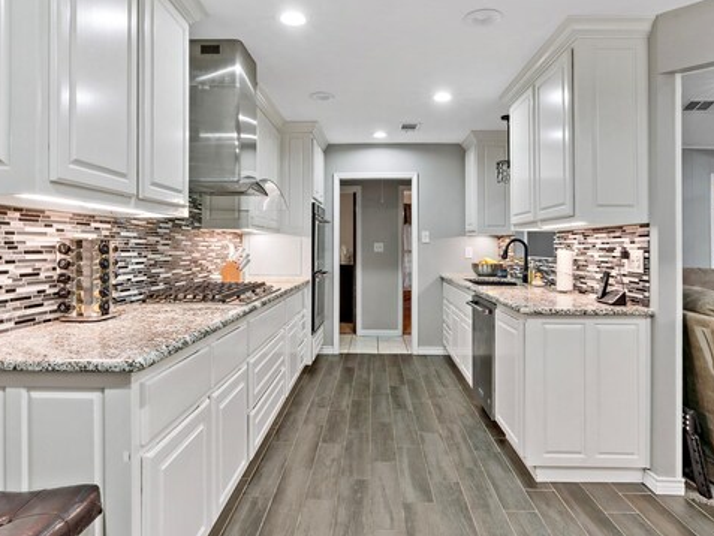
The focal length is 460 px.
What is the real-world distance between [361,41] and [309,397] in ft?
8.73

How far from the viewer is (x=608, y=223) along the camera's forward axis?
244 cm

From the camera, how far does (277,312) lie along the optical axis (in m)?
3.11

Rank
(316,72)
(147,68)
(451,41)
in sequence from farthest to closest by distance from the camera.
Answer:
1. (316,72)
2. (451,41)
3. (147,68)

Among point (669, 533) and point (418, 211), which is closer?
point (669, 533)

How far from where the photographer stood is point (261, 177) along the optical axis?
3.64 m

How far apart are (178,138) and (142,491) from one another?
4.94 ft

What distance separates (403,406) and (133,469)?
2.55 meters

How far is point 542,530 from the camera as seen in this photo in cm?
203

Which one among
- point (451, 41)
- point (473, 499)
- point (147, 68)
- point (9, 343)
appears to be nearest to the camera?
point (9, 343)

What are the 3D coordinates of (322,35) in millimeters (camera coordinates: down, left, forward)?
(-1351, 199, 2642)

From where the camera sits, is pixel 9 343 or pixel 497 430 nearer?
pixel 9 343

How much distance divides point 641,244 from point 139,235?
9.10ft

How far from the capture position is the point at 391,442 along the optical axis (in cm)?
292

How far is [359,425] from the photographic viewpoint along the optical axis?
3.19 metres

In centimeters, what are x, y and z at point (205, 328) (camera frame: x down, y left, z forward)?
(22, 55, 171)

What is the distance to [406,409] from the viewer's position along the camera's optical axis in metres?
3.51

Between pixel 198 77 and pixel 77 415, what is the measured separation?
2.06m

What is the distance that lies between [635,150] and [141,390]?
2.55 metres

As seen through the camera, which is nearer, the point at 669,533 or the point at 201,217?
the point at 669,533

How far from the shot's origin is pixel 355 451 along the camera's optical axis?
2796 mm

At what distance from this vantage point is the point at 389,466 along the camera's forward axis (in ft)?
8.56

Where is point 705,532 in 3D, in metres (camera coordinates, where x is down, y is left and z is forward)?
(1.15, -1.52, 2.01)
